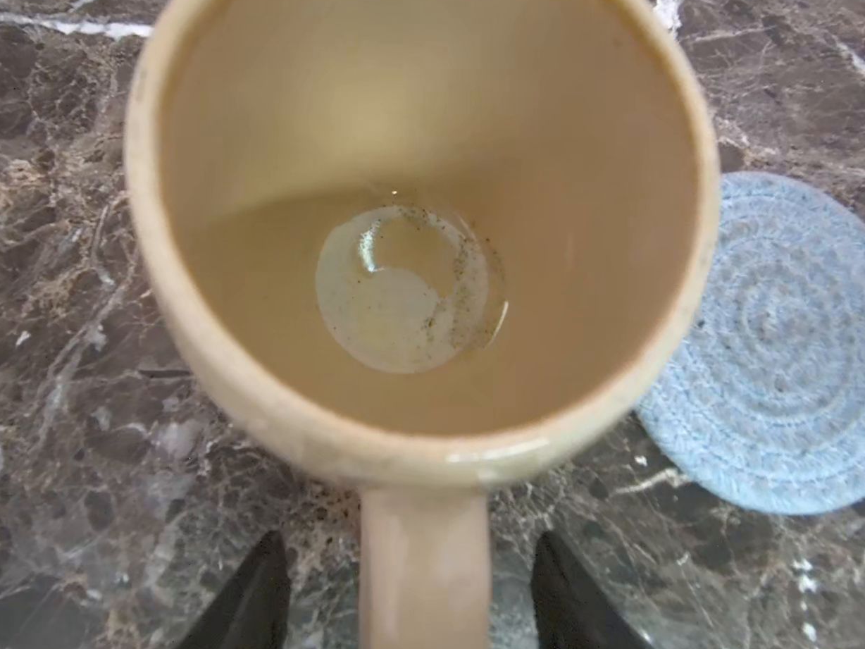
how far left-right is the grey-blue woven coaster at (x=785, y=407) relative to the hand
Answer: 0.123 m right
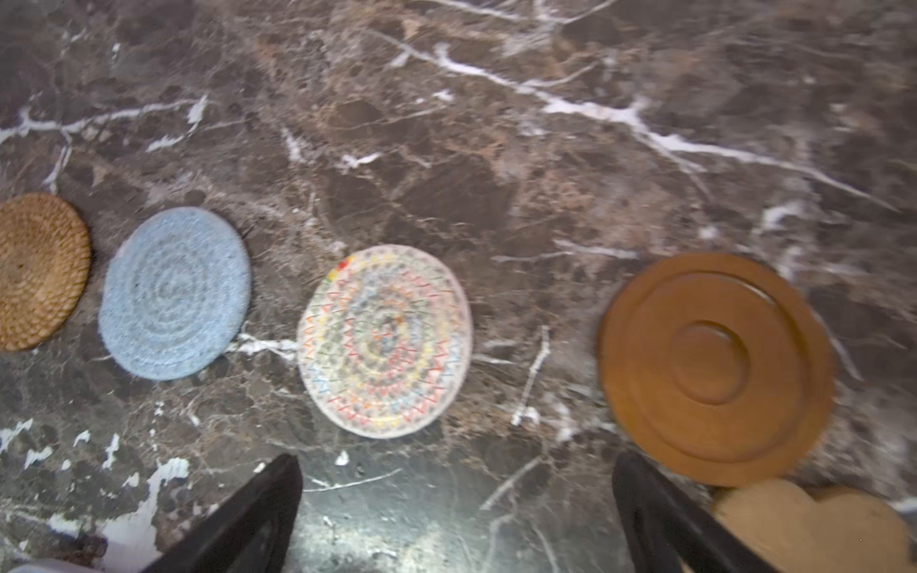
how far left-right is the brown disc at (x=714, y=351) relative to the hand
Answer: 0.138 m right
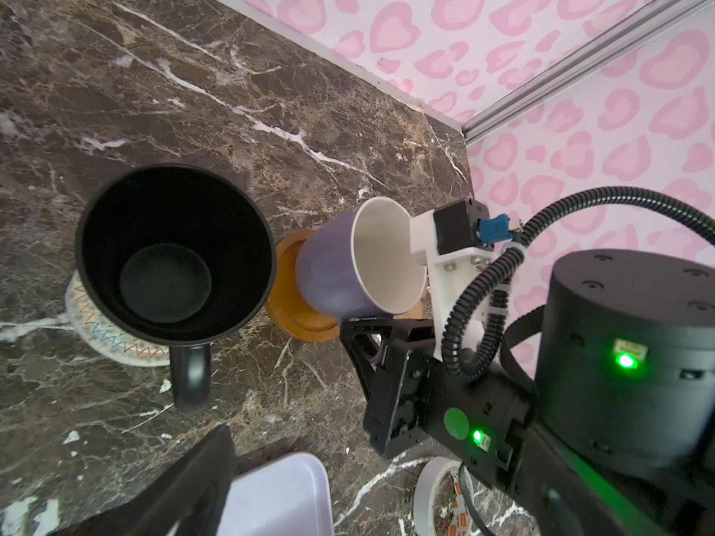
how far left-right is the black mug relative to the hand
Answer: 0.153 m left
